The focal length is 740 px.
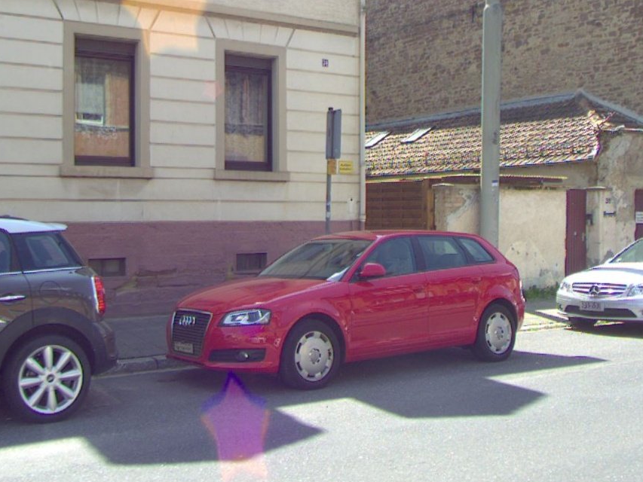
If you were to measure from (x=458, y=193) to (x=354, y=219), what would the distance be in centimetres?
243

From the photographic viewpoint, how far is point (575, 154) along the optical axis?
1727 cm

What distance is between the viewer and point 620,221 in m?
16.9

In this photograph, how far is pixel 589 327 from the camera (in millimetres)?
11755

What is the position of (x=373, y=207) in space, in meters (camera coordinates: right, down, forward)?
(1.02, -0.67, 15.34)

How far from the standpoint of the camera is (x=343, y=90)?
41.3ft

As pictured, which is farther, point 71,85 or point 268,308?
point 71,85

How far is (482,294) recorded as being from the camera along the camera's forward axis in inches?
330

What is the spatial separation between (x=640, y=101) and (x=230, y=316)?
16.2 m

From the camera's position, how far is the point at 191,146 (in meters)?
11.0

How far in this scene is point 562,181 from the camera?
17734mm

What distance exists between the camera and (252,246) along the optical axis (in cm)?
1164

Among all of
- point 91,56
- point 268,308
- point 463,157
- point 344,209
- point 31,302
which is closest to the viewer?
point 31,302

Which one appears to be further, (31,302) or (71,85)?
(71,85)

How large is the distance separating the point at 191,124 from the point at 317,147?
2353 millimetres

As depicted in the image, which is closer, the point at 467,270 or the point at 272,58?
the point at 467,270

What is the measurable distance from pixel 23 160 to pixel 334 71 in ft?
17.7

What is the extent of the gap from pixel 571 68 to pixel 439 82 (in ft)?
15.9

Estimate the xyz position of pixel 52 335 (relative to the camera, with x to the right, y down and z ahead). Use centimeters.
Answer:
(-217, 74, 580)

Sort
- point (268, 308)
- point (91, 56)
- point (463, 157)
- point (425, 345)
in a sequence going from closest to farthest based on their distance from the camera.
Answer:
1. point (268, 308)
2. point (425, 345)
3. point (91, 56)
4. point (463, 157)

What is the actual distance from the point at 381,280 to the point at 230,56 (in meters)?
5.24

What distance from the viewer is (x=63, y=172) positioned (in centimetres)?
979

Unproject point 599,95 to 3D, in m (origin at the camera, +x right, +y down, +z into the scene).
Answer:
(7.29, -3.75, 20.59)
